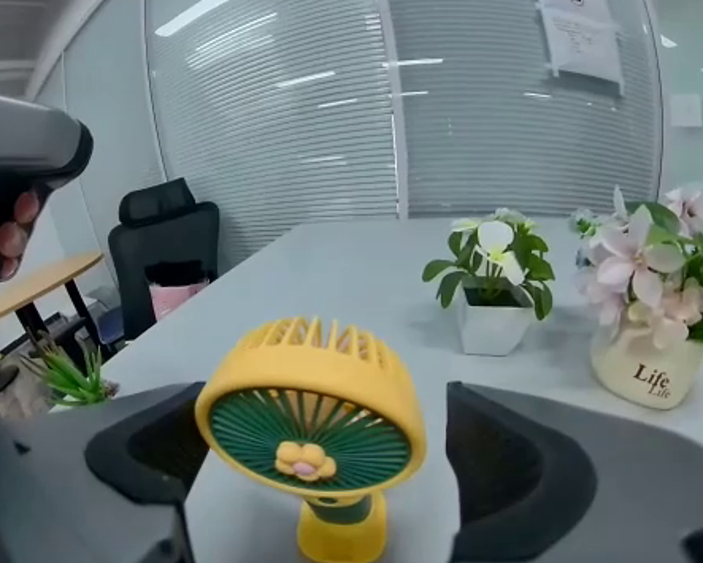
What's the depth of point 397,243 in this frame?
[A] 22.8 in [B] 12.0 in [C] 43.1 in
[A] 22.8 in
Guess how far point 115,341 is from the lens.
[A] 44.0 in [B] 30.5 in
[B] 30.5 in
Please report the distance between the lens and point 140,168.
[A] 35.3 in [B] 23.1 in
[A] 35.3 in
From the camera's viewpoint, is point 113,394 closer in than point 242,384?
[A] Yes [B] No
[B] No
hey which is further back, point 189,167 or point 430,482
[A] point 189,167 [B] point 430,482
[A] point 189,167
